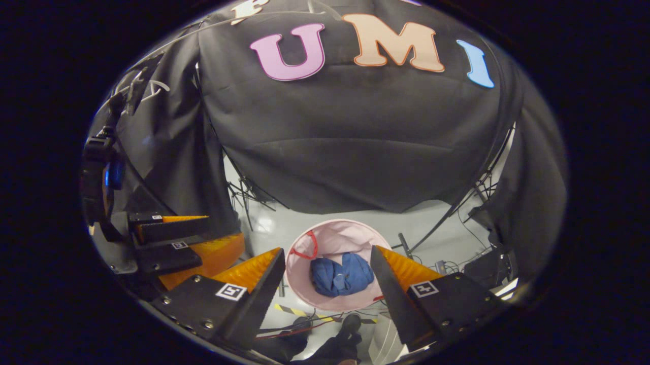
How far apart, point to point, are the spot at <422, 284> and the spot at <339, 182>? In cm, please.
85.7 centimetres.

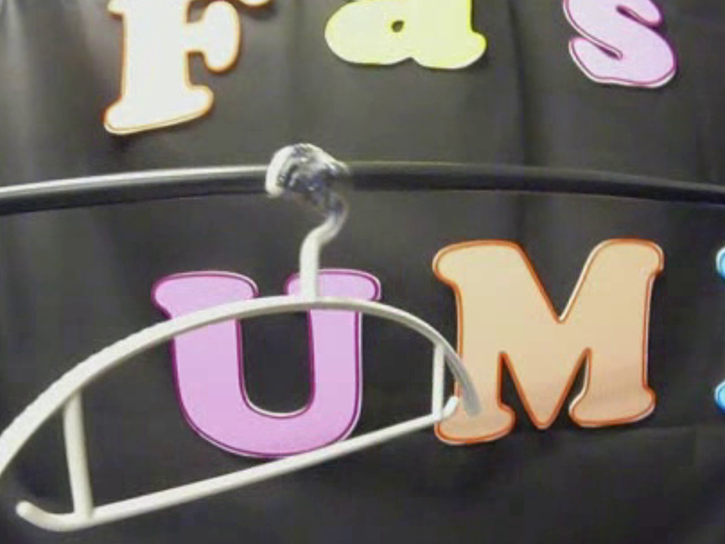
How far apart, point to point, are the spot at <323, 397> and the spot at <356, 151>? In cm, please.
33.3 centimetres.

